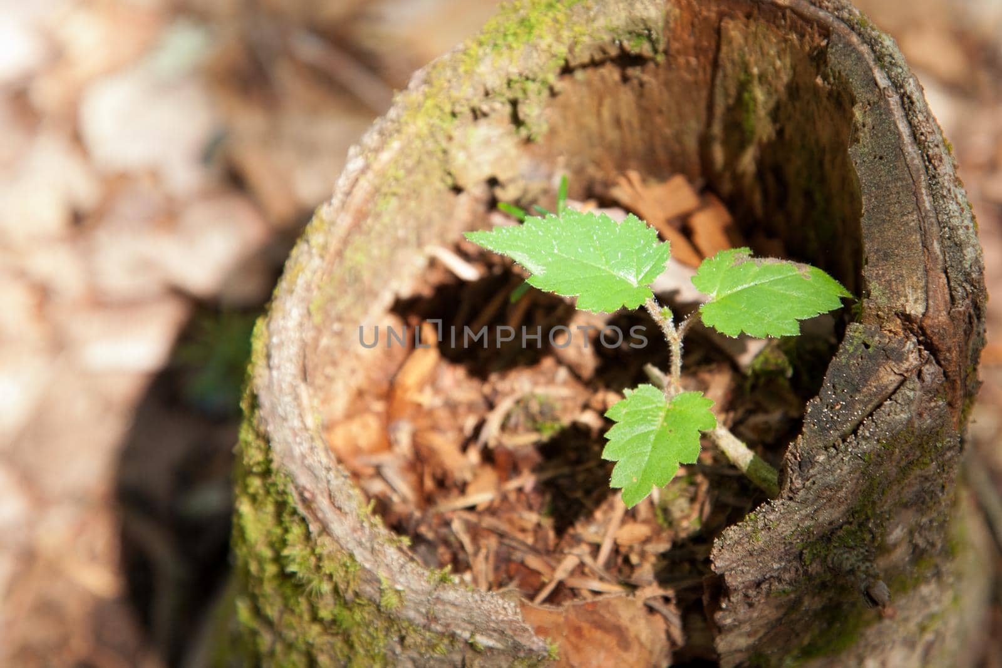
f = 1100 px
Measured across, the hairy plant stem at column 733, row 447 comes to 0.004m.
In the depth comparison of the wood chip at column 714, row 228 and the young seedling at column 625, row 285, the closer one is the young seedling.
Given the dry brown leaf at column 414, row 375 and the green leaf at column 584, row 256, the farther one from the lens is the dry brown leaf.
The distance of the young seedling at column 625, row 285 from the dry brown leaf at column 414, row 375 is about 0.081m.
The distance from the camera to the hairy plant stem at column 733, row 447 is 0.218m.
